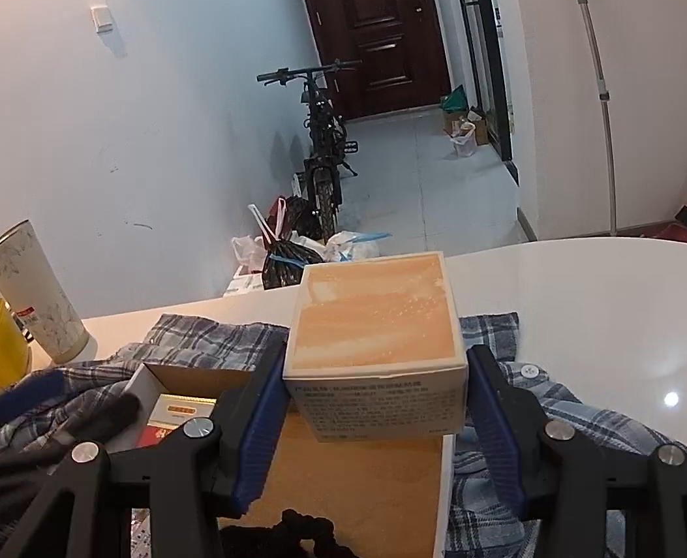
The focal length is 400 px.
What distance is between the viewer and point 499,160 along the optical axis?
7.542 ft

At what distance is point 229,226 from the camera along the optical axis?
66.94 inches

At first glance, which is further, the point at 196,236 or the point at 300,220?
the point at 300,220

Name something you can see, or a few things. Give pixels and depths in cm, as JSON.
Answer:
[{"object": "glossy worktop", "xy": [669, 322], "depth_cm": 23.8}]

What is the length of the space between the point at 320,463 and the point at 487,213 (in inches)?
71.64

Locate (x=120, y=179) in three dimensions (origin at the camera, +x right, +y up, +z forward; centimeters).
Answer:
(-68.3, 28.5, 105.6)

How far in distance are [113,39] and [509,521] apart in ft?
4.785

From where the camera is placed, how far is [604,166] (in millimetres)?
1171

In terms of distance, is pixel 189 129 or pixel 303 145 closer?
pixel 189 129

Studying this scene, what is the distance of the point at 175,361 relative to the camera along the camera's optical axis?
13.85 inches

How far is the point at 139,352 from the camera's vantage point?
383 mm

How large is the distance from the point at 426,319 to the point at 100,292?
108.3 cm

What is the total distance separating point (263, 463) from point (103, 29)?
137.1 cm

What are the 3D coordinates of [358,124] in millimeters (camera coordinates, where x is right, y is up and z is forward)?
(132, 1480, 3671)

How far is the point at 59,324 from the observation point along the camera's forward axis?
394 mm

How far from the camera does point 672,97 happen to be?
0.965 meters

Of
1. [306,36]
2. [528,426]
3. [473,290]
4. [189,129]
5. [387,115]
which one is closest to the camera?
[528,426]

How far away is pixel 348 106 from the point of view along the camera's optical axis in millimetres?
3762
